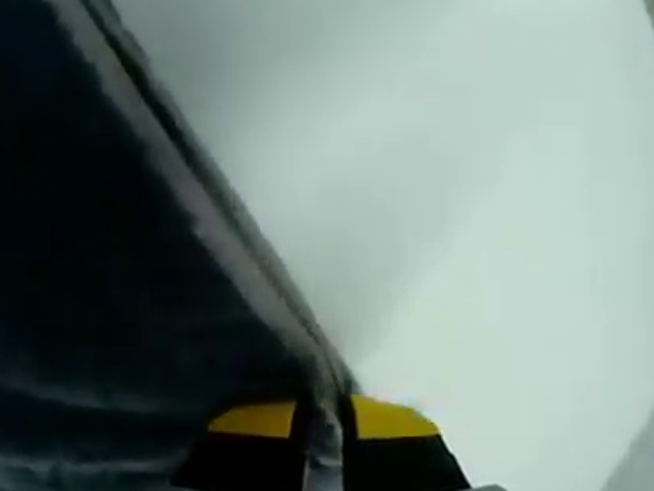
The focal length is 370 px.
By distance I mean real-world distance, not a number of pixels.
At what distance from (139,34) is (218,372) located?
106mm

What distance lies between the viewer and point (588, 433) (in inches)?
11.27

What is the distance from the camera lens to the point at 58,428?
0.311 feet

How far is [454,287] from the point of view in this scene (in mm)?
153

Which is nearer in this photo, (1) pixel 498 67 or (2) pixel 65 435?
(2) pixel 65 435

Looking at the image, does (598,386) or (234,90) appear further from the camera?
(598,386)

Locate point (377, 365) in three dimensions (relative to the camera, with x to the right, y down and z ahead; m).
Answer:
(0.020, 0.048, 0.144)

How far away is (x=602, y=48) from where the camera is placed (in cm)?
18.2

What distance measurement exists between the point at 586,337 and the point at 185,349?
266 mm

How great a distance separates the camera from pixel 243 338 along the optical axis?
0.11m

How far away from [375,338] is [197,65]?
11.5cm

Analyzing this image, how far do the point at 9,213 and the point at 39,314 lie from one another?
0.105 ft

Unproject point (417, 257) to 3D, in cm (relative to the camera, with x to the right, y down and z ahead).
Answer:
(3.5, 0.5, 14.2)

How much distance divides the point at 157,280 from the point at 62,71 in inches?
2.63

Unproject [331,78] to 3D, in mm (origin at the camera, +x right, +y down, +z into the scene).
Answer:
(2, -56, 116)

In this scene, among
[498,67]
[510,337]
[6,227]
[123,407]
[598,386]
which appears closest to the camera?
[6,227]

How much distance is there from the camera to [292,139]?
0.375 feet

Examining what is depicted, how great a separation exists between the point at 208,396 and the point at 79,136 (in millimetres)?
88

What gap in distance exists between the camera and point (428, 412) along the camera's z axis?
6.41 inches

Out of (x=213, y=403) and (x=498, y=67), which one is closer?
(x=213, y=403)

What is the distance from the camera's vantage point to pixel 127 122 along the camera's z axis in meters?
0.09

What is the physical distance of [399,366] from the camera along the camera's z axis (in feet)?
0.49

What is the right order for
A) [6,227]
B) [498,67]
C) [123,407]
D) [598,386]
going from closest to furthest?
[6,227]
[123,407]
[498,67]
[598,386]
